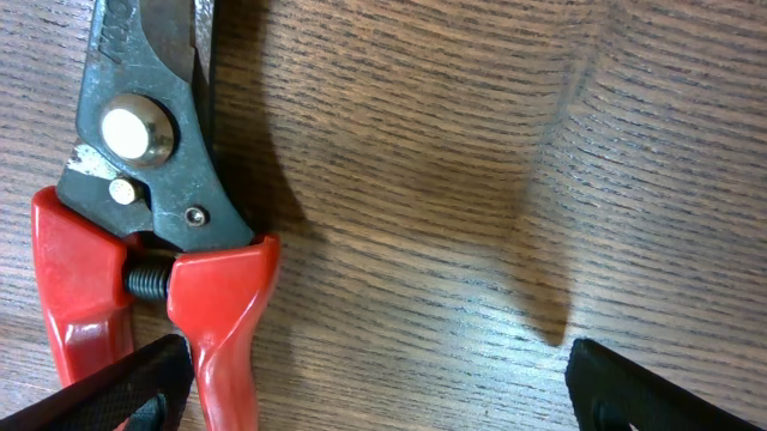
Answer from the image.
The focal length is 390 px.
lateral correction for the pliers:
left
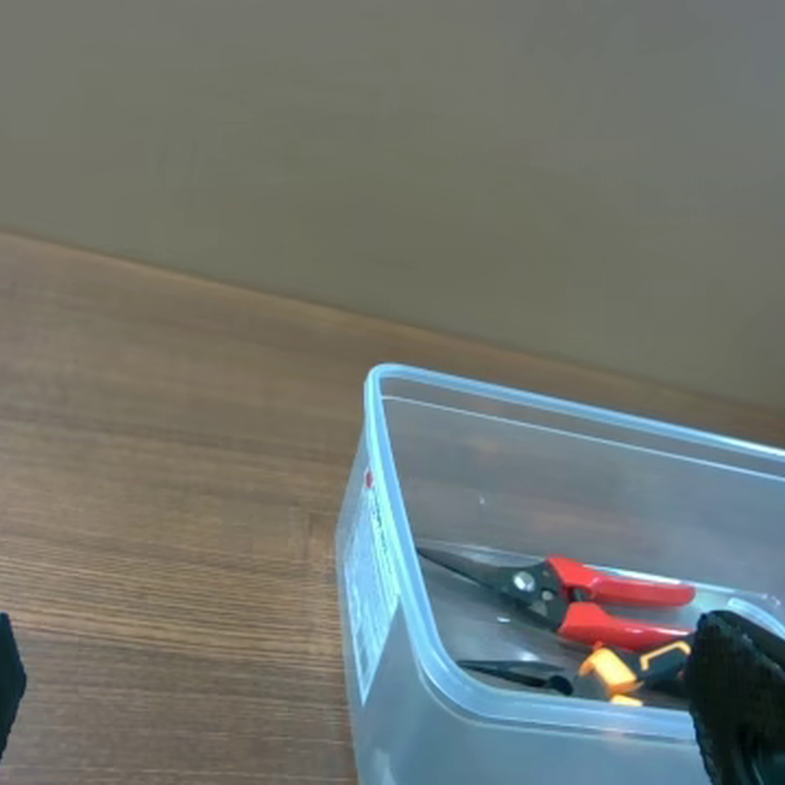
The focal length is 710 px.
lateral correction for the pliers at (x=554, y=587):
right
